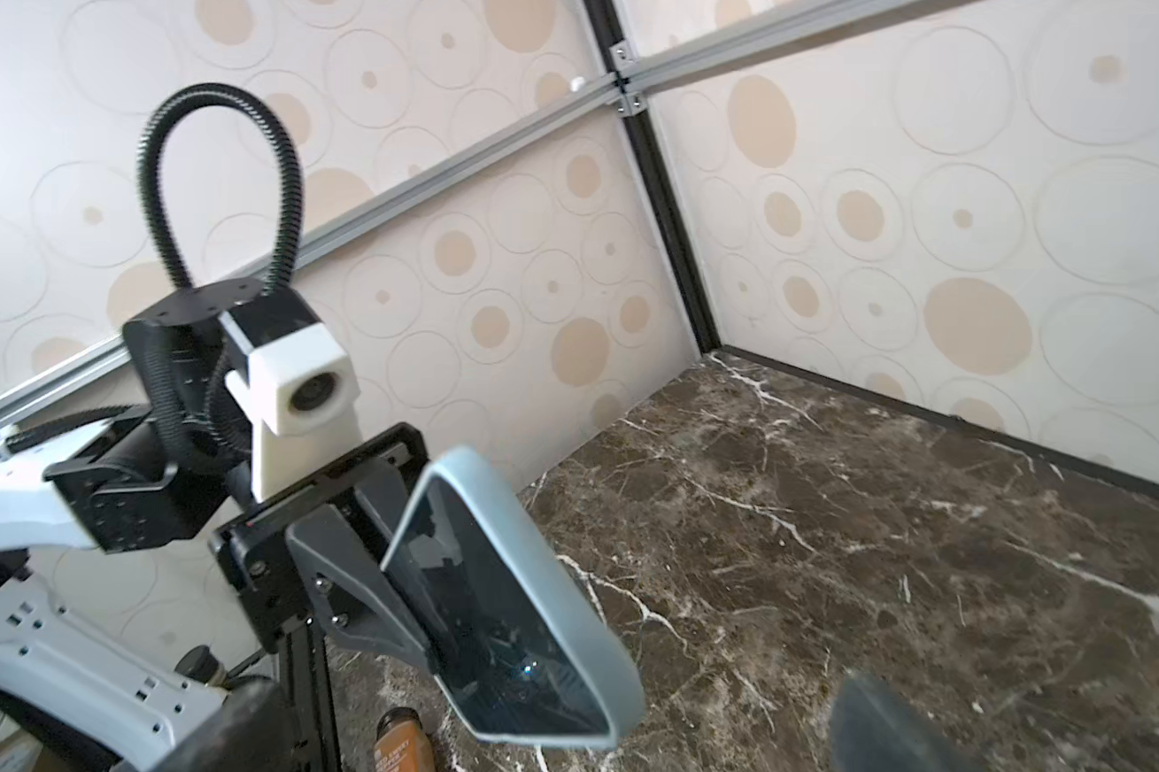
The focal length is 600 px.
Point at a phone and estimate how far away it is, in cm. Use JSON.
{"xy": [535, 665], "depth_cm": 14.3}
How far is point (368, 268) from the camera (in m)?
0.782
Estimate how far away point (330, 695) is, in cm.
70.0
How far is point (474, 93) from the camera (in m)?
0.798
